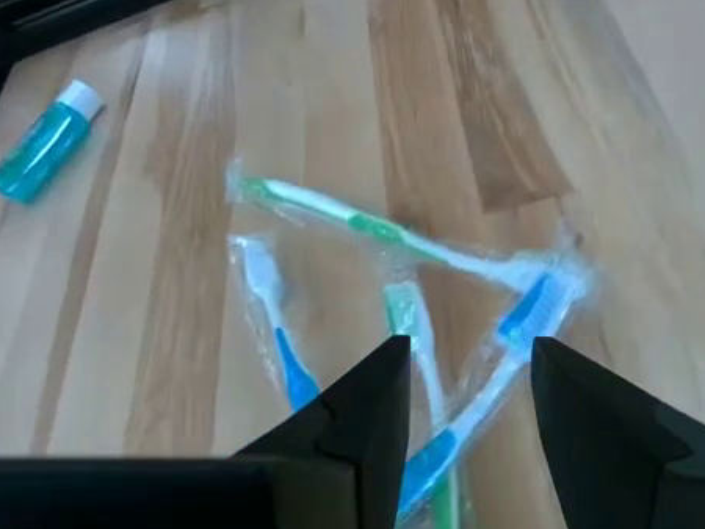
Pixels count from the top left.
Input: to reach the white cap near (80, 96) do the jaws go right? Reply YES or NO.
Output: NO
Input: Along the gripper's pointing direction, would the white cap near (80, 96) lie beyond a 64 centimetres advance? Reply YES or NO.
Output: NO
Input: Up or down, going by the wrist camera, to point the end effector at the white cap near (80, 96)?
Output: In the picture, up.
